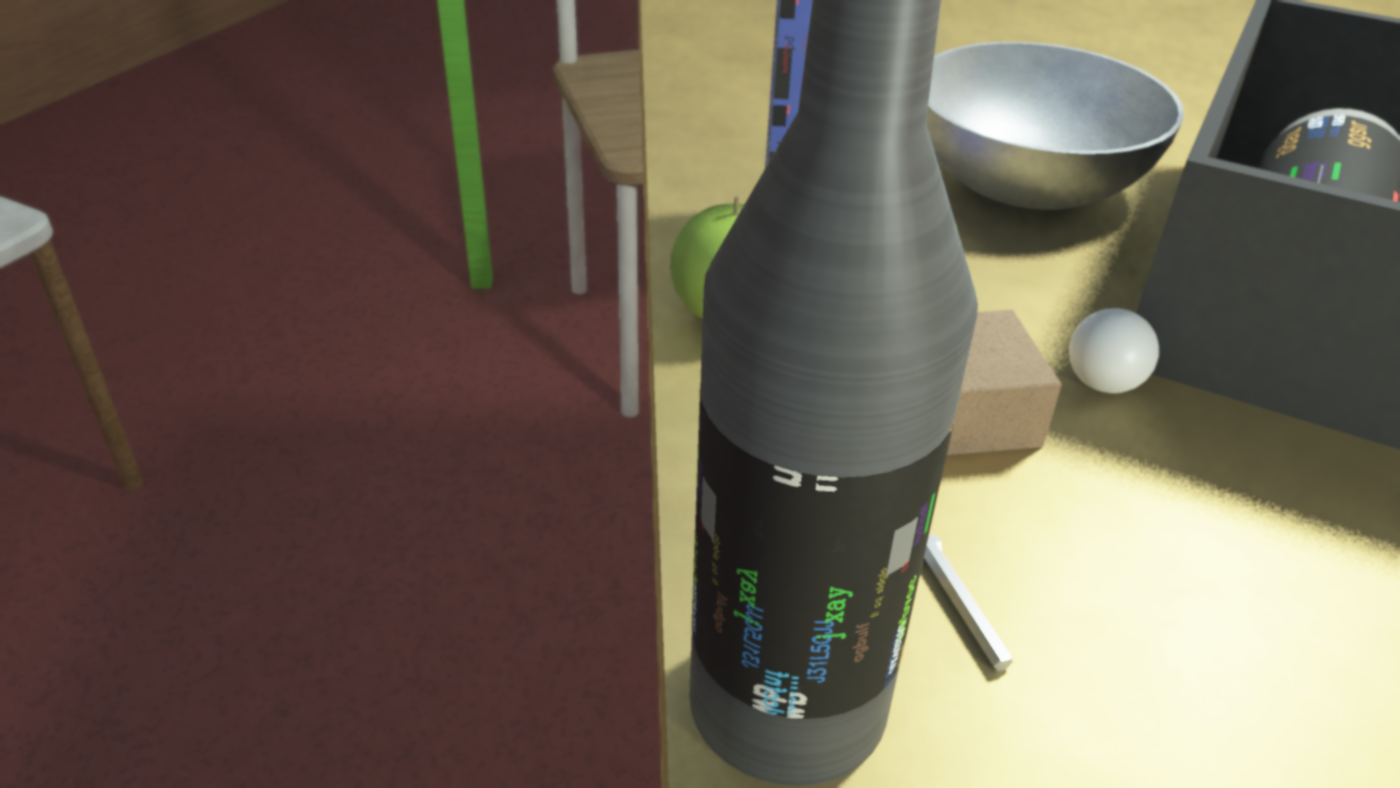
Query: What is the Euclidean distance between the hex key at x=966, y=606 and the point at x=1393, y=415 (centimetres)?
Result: 25.4
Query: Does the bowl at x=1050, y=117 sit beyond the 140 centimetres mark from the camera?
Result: no
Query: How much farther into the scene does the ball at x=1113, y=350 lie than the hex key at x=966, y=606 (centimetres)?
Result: 9.6
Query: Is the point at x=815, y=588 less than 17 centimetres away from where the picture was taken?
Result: no
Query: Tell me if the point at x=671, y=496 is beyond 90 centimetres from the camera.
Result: no
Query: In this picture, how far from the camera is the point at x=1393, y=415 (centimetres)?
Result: 54.8
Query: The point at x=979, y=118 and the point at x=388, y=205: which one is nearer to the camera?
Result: point at x=979, y=118
